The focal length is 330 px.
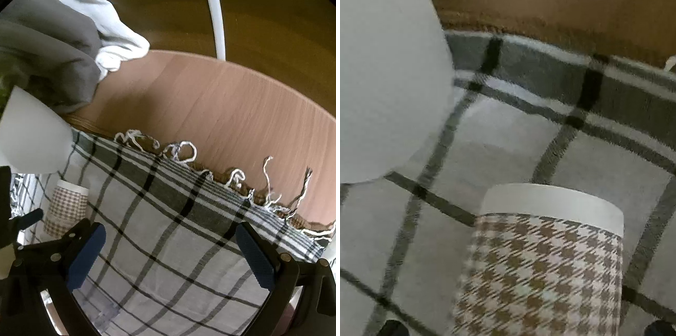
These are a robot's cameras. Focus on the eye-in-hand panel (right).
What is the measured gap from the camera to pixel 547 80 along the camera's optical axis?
0.152m

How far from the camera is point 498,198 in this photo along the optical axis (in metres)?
0.100

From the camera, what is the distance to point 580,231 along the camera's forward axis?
89 mm

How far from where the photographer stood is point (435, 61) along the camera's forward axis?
0.146 metres

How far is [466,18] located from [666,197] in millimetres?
153

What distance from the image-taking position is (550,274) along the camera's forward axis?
8.3 centimetres

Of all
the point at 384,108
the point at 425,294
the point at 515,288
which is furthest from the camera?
the point at 425,294

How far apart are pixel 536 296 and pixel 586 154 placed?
0.078 meters

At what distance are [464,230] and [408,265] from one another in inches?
1.39

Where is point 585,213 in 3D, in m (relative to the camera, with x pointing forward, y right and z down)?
(0.091, 0.022, 0.013)

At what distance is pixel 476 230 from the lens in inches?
4.10

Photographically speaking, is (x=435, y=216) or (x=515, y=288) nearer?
(x=515, y=288)

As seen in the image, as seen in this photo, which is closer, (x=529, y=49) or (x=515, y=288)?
(x=515, y=288)

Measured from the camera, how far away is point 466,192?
153mm

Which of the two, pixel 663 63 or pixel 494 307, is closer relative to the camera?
pixel 494 307

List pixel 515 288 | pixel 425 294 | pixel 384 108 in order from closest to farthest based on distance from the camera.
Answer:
pixel 515 288 → pixel 384 108 → pixel 425 294

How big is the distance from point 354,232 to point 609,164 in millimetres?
137

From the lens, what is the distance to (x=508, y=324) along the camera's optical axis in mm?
79

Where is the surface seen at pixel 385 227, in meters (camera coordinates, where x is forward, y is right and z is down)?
(0.160, -0.065, 0.029)

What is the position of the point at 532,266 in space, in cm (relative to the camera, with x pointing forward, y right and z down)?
(8.5, 0.6, 2.6)

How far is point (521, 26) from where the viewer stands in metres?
0.176

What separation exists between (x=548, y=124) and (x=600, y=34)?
0.209 feet

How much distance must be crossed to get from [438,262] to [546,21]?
0.142 metres
